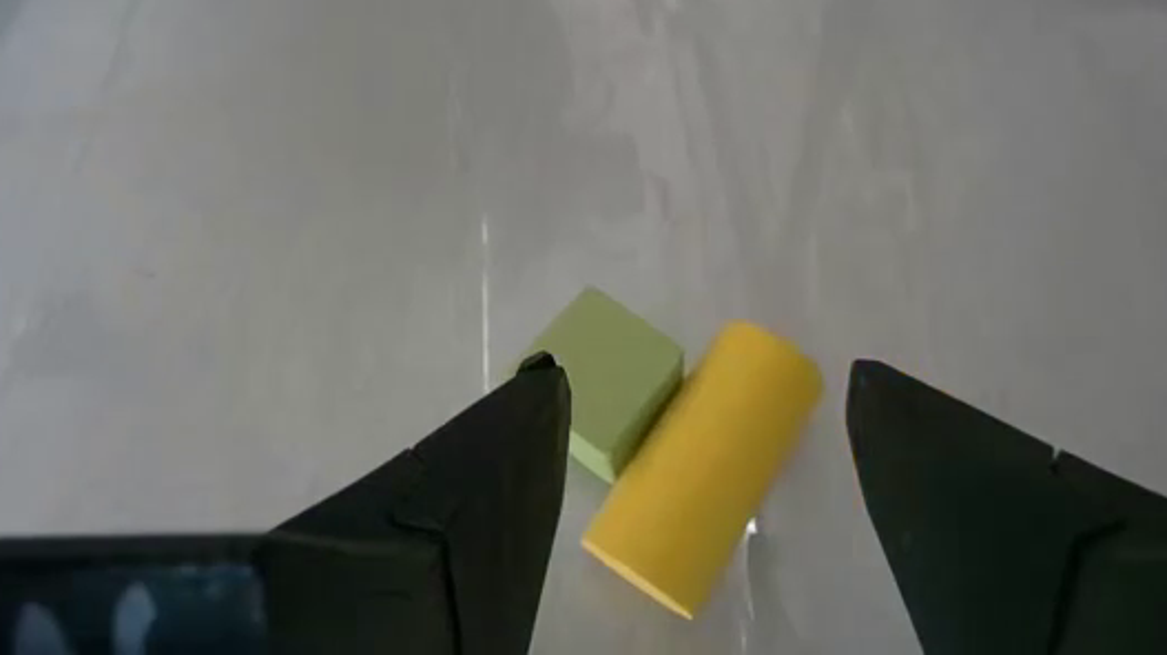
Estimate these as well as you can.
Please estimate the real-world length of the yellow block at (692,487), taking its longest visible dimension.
6.3 centimeters.
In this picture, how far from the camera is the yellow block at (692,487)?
15.3 centimeters.
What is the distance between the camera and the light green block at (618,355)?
16.3 centimeters.
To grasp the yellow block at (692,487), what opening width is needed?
2.9 centimeters.
